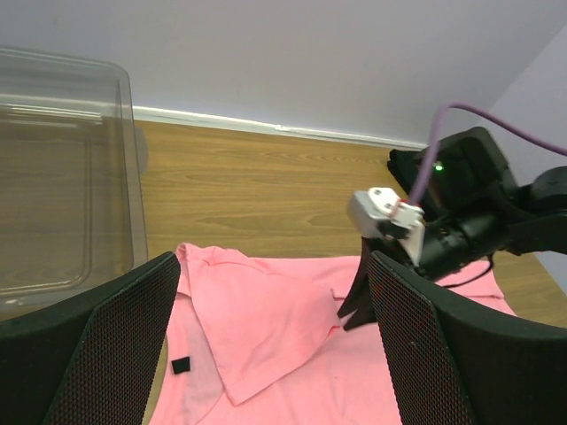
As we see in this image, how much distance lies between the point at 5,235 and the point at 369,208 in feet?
1.406

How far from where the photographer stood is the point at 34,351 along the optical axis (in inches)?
2.60

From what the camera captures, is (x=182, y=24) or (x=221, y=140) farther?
(x=221, y=140)

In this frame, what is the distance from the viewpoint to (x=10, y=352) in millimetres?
60

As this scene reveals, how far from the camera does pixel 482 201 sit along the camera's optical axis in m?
0.326

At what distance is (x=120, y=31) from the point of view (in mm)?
553

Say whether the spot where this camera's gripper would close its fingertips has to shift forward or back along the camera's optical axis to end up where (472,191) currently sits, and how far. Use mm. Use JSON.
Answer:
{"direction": "forward", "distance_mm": 176}

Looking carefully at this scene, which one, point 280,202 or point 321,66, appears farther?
point 321,66

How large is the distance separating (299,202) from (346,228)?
0.320ft

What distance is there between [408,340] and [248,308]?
0.375m

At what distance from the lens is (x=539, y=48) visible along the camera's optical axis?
802 mm

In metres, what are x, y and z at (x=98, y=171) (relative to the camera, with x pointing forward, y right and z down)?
(0.522, -0.285, -0.070)

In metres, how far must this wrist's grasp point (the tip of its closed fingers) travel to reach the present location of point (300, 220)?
0.456

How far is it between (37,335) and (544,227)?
1.136 ft

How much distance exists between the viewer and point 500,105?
35.44 inches

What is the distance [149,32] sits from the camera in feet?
1.852

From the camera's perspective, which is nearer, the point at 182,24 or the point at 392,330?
the point at 392,330

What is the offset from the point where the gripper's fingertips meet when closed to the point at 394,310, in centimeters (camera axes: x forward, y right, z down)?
(-3.5, 4.2, 1.5)

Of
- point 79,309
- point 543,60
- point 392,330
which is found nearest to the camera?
point 79,309

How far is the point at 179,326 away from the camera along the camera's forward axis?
0.414m

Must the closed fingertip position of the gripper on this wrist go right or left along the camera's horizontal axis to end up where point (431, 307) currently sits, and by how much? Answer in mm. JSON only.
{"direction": "right", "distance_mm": 42}

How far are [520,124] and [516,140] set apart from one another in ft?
0.127

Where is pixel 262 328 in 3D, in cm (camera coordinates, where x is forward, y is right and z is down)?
(44.6, -3.0, 14.4)

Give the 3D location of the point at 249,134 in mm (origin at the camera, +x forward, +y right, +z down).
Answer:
(712, -76, -171)

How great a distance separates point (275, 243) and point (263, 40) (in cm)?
37.1

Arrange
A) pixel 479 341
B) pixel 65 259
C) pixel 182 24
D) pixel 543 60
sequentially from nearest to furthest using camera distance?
pixel 479 341 → pixel 65 259 → pixel 182 24 → pixel 543 60

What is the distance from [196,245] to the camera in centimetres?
49.7
